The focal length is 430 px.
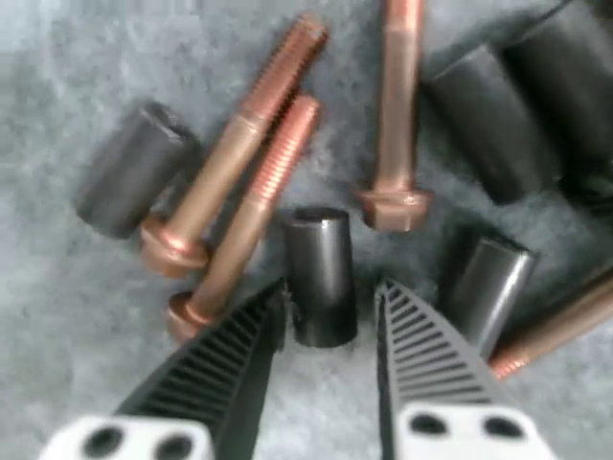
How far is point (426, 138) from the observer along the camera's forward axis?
0.118 meters

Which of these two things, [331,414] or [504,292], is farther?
[331,414]

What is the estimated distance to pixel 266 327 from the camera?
0.373ft

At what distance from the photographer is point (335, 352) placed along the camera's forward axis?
136 millimetres

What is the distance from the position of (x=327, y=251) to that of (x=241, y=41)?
0.062 metres

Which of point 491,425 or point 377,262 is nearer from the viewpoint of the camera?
point 491,425

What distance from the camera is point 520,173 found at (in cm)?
10.4

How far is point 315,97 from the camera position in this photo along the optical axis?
11.9 cm

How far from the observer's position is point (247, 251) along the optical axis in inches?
4.89

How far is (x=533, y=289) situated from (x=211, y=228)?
9.6 cm

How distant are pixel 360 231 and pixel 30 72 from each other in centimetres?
10.9

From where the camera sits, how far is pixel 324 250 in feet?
0.384

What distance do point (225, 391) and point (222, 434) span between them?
12 mm

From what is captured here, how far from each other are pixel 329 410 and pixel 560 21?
0.125 metres

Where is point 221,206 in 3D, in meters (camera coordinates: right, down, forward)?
(-0.026, -0.007, 0.131)

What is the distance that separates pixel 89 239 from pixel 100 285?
0.050 feet

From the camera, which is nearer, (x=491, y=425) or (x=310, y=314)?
(x=491, y=425)

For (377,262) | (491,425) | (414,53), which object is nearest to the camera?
(491,425)

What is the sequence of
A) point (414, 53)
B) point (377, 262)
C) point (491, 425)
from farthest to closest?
point (377, 262) → point (414, 53) → point (491, 425)

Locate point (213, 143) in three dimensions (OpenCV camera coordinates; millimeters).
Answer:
(-27, -25, 126)

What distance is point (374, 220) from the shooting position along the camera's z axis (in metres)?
0.114

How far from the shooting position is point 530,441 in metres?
0.070

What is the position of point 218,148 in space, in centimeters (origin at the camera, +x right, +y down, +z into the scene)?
(-2.4, -2.2, 11.7)
